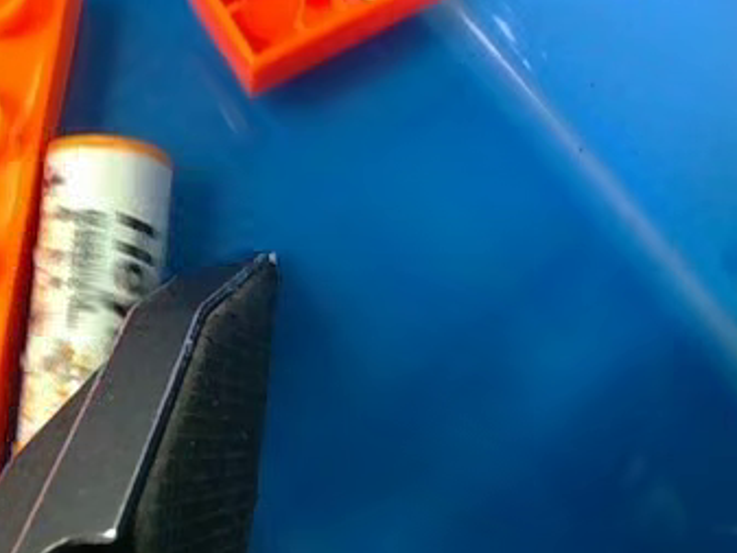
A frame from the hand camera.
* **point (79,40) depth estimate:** 11.2 cm.
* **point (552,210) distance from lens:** 12.0 cm.
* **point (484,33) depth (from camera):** 12.2 cm.
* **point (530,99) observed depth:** 12.2 cm.
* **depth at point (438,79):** 12.1 cm.
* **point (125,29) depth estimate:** 11.3 cm.
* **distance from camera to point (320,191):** 11.5 cm.
